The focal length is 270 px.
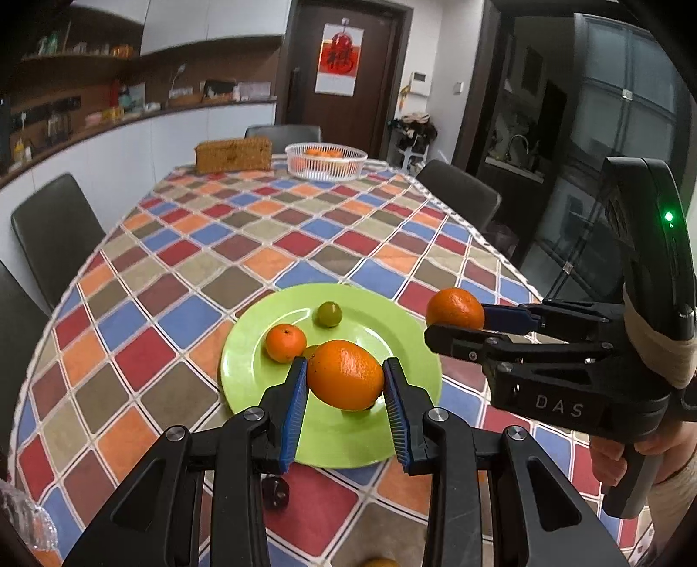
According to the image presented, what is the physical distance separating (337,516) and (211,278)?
331 mm

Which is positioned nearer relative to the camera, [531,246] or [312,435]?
[312,435]

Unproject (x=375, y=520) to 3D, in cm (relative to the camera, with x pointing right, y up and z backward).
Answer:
(2.4, -17.8, -15.7)

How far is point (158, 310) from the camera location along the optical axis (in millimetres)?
288

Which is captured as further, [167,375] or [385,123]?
[385,123]

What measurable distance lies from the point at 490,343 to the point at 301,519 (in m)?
0.186

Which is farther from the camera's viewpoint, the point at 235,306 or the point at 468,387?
the point at 235,306

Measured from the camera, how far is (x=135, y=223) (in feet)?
1.492

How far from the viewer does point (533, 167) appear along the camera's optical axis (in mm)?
2288

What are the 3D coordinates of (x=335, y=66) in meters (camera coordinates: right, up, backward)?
(-0.086, 1.901, -1.609)

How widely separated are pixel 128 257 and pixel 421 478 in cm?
53.6

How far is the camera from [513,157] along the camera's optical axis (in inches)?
86.18

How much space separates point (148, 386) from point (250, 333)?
0.426 feet

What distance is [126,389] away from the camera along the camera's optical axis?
0.200 m

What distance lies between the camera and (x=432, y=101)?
1.729 metres

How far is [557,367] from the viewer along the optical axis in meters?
0.078

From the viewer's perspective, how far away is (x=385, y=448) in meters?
0.192

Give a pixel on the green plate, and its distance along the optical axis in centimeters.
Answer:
(261, 371), 24.4 centimeters
